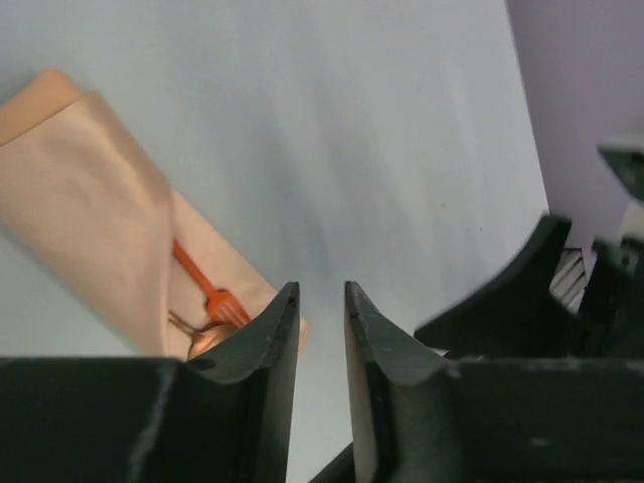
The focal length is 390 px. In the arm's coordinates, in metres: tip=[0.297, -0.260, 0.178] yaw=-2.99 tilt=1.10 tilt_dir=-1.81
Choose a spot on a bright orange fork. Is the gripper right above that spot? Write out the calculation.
Bright orange fork: pixel (224, 309)
Where the gripper would land: (191, 286)
Gap right in the image ≈ 0.027 m
Gap up in the image ≈ -0.017 m
Image right, in the arm's axes = (cos(yaw), sin(yaw)) = (cos(-2.99), sin(-2.99)) = (-0.989, -0.151)
Image up, in the arm's axes = (-sin(yaw), cos(yaw)) = (0.151, -0.989)
Move = gap right × image right + gap up × image up = 0.027 × (-0.989, -0.151) + (-0.017) × (0.151, -0.989) = (-0.029, 0.013) m
Target = tip + move = (0.297, -0.260) + (-0.029, 0.013) = (0.268, -0.247) m
Distance to move = √((-0.029)² + 0.013²) = 0.032 m
Lined up (within 0.02 m)? 0.032 ≥ 0.02, so no
